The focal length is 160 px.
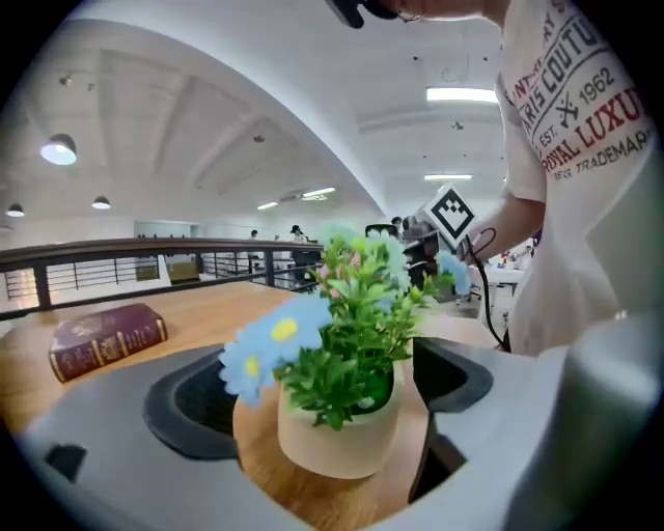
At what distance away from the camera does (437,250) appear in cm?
17.4

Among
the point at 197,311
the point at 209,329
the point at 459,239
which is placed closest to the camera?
the point at 459,239

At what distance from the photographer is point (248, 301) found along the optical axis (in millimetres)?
471

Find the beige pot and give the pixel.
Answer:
(337, 437)

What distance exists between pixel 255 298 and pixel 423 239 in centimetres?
51.4

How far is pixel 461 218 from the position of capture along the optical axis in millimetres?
164

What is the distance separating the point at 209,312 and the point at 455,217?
1.789 feet

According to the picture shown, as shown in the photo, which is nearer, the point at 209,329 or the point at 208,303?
the point at 209,329

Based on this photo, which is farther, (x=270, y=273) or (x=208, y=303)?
(x=270, y=273)

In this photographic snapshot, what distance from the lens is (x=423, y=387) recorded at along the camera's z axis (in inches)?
3.15

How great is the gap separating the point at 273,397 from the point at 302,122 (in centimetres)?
173.8

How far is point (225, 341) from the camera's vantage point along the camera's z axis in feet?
0.78

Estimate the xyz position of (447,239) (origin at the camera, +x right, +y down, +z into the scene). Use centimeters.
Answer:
(14.7, -3.5, 16.7)

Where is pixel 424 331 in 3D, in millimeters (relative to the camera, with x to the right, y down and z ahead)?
(210, 142, 300)

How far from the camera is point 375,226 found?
1.30 meters

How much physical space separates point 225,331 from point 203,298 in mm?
289

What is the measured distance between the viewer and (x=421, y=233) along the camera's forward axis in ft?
0.62

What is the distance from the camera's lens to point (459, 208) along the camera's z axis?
16.4 centimetres
